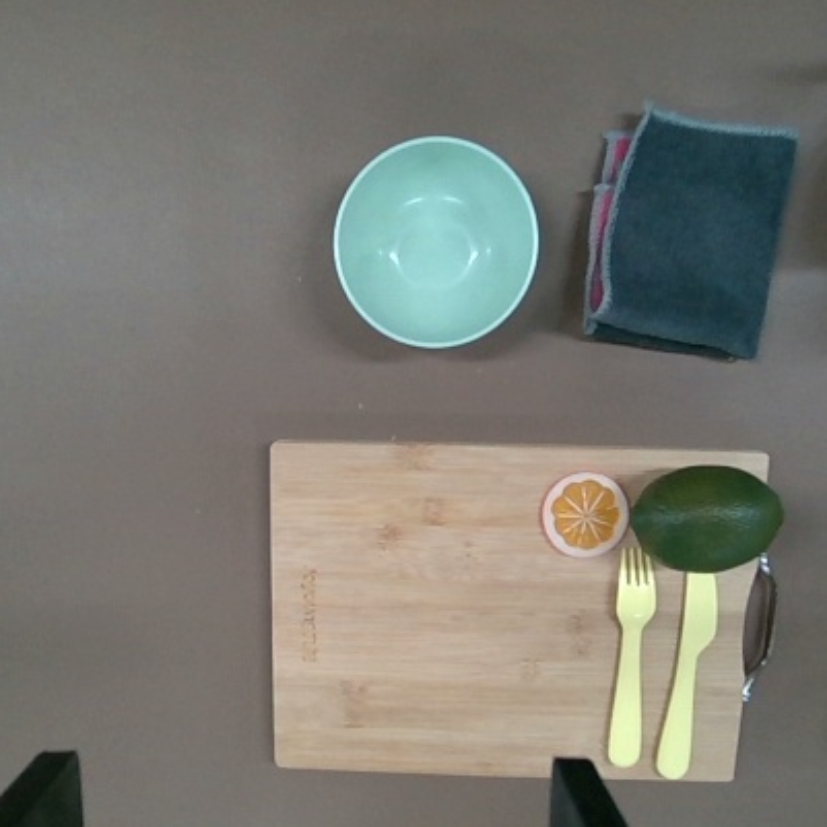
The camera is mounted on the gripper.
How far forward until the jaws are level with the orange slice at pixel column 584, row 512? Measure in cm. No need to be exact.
37 cm
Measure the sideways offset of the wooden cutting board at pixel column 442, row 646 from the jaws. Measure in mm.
61 mm to the right
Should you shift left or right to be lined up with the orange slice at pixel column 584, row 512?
right
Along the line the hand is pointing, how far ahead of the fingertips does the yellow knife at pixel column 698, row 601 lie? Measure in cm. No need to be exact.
37 cm
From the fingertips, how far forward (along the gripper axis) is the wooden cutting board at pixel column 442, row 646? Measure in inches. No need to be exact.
15 in
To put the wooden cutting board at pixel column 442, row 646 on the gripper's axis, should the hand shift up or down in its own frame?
down
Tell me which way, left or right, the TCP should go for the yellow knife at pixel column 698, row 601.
right
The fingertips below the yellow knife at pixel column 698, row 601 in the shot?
yes
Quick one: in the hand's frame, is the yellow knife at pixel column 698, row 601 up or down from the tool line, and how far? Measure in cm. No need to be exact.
6 cm down
